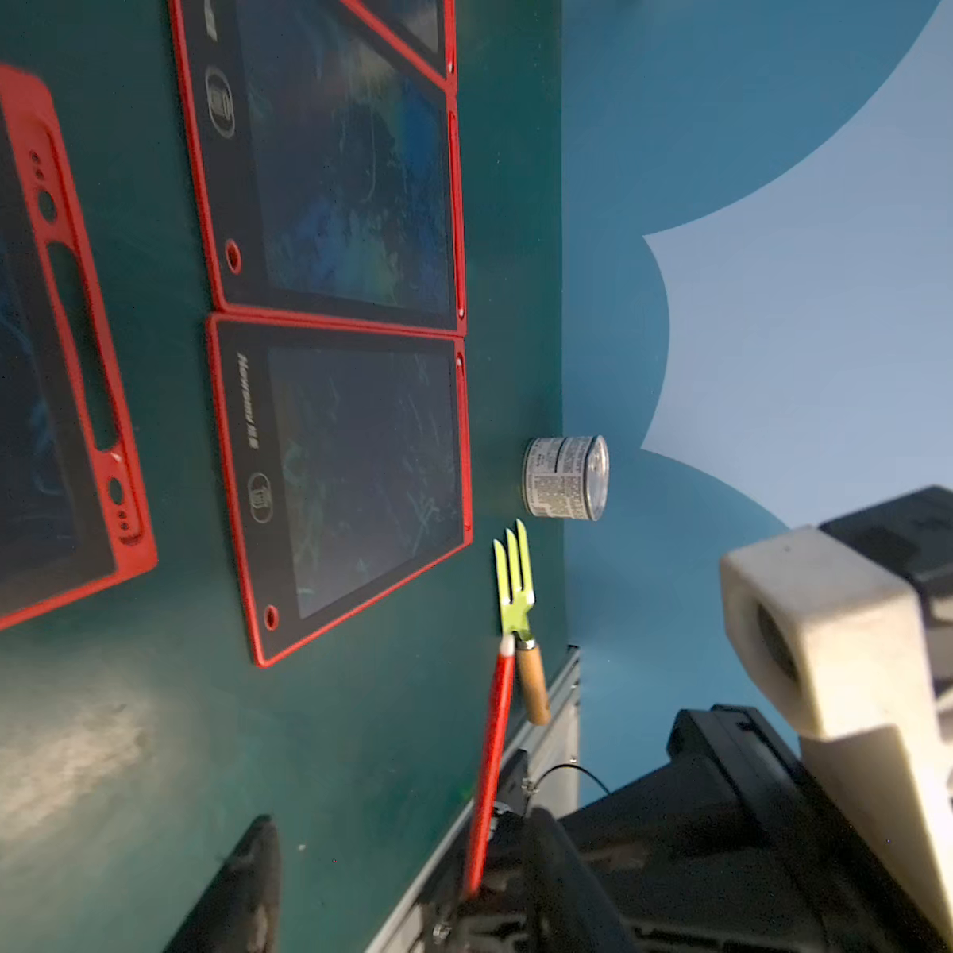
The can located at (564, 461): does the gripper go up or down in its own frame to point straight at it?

It's down in the gripper's frame.

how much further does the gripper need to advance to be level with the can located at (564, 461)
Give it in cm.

Estimated 37.6 centimeters.

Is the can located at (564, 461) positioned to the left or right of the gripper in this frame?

I'd say right.

